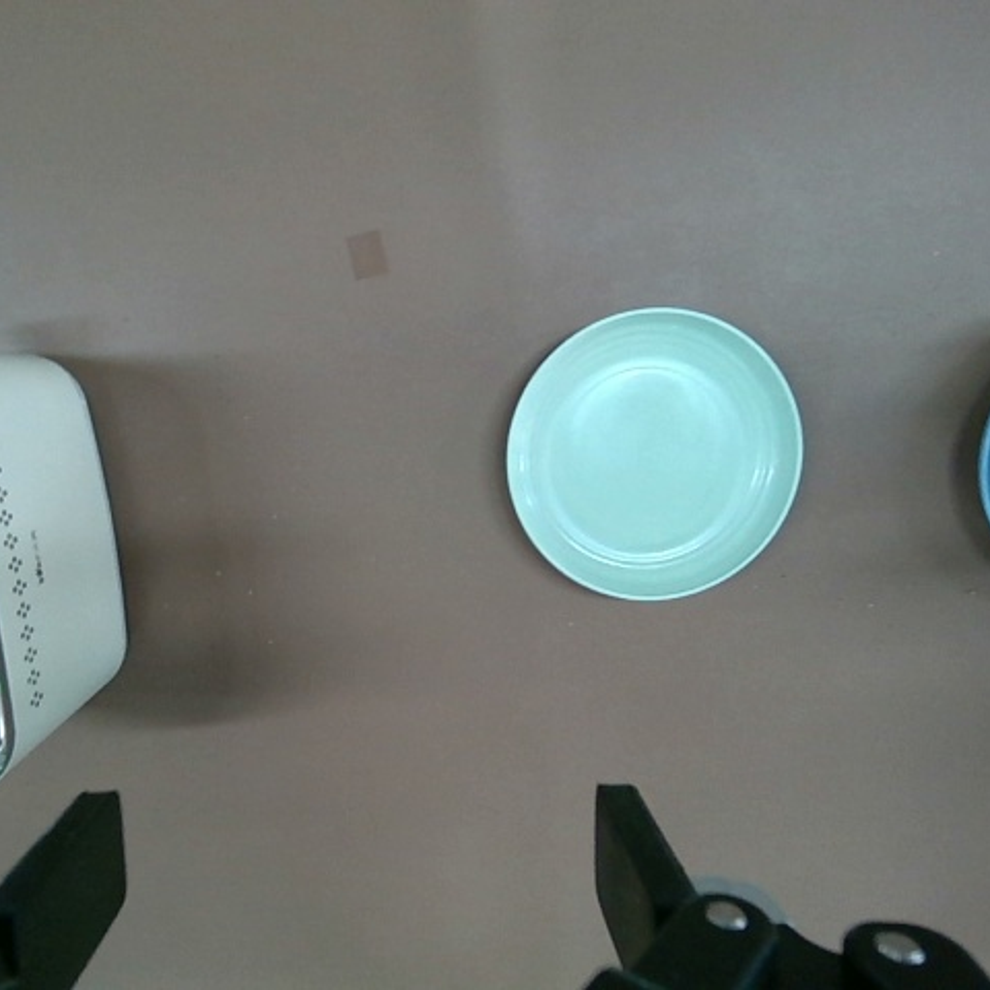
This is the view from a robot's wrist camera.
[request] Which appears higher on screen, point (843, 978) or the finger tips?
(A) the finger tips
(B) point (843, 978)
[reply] (A)
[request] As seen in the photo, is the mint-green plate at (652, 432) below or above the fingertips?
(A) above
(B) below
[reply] (A)
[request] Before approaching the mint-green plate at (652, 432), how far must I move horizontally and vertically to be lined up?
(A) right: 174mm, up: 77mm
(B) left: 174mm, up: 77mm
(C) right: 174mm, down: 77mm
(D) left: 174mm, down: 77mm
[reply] (A)
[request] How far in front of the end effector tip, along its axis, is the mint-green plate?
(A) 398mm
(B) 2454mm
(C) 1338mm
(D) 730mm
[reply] (A)
